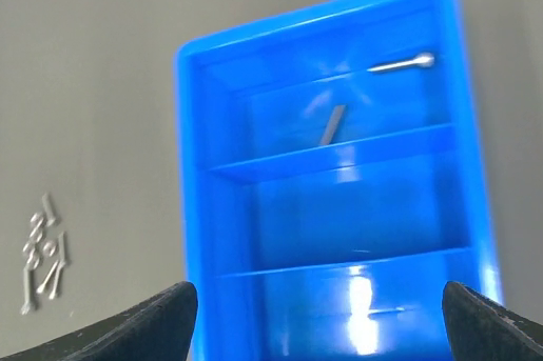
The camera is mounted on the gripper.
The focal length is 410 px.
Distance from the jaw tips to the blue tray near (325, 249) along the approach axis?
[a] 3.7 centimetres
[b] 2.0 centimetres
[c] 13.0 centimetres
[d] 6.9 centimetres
[c] 13.0 centimetres
